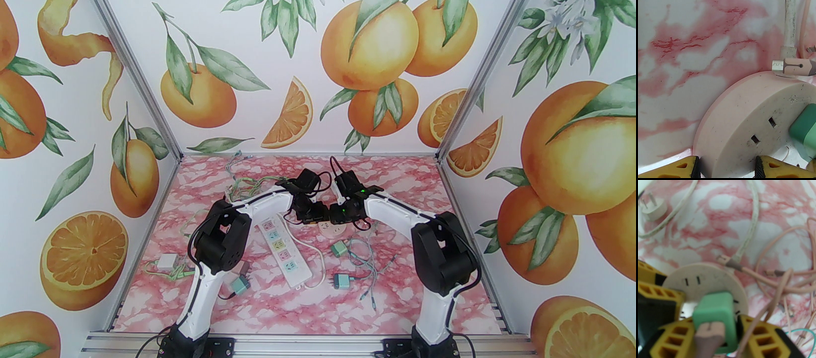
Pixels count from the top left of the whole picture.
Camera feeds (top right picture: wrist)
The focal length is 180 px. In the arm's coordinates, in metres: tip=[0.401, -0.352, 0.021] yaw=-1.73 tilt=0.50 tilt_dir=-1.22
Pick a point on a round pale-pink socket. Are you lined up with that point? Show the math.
Round pale-pink socket: at (747, 119)
Where the gripper would land: (717, 157)
Offset right in the picture ≈ 0.010 m
Offset up in the picture ≈ 0.029 m
Picture right, in the arm's axes = (cos(yaw), sin(yaw)) = (cos(-1.73), sin(-1.73)) = (-0.159, -0.987)
Picture up, in the arm's axes = (-sin(yaw), cos(yaw)) = (0.987, -0.159)
Move = offset right · picture right + offset up · picture up = 0.010 · (-0.159, -0.987) + 0.029 · (0.987, -0.159) = (0.027, -0.014) m
Goal = tip + move = (0.401, -0.352) + (0.027, -0.014) = (0.428, -0.366) m
Length of the move = √(0.027² + (-0.014)²) = 0.030 m
Lined up (within 0.02 m)? 0.030 ≥ 0.02, so no
